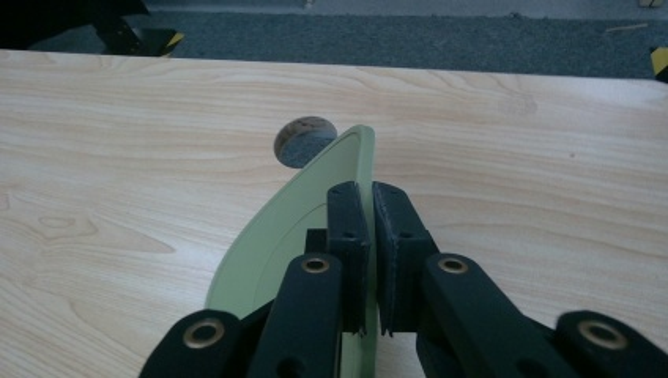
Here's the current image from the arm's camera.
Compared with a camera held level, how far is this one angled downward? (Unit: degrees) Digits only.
58

